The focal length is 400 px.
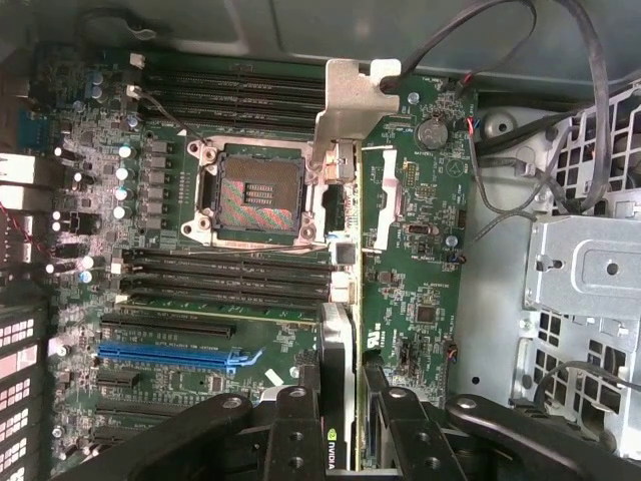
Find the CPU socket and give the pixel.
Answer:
(255, 189)

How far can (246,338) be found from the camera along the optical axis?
0.904 ft

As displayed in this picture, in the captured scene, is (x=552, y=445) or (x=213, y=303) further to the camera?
(x=213, y=303)

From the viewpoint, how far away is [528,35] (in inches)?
8.09

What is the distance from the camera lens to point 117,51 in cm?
26.9

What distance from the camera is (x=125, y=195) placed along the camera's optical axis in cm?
26.6

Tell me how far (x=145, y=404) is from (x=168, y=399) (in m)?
0.02

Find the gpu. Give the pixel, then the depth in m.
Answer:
(337, 360), 0.137 m

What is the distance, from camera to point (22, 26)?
225mm

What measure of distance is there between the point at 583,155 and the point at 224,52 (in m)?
0.25

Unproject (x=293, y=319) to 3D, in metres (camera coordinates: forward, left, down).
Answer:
(0.259, 0.017, 0.048)

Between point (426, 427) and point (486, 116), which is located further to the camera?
point (486, 116)

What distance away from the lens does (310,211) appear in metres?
0.27

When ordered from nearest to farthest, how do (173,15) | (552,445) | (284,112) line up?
(552,445) < (173,15) < (284,112)

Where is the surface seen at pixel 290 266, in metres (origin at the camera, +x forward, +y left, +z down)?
(0.270, 0.019, 0.014)

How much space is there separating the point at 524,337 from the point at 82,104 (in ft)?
1.17

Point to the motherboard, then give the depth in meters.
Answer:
(179, 301), 0.268 meters

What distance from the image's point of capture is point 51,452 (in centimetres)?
28.0

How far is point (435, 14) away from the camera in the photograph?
201mm

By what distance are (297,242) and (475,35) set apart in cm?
16.2
